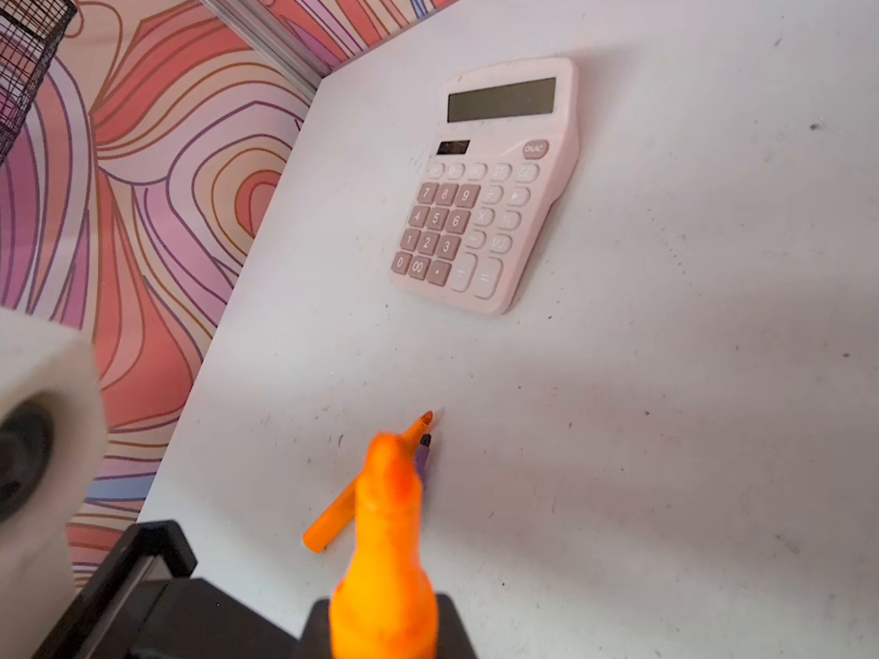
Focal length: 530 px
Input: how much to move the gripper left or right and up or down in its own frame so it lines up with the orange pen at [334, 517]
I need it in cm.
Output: 2.2 cm left, then 16.8 cm down.
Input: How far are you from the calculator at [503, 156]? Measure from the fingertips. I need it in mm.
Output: Roughly 296 mm.
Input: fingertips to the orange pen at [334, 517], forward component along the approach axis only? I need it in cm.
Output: Roughly 18.9 cm.
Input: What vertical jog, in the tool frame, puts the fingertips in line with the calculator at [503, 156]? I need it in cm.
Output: 2.5 cm up.
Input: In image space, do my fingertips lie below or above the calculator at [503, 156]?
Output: Below.
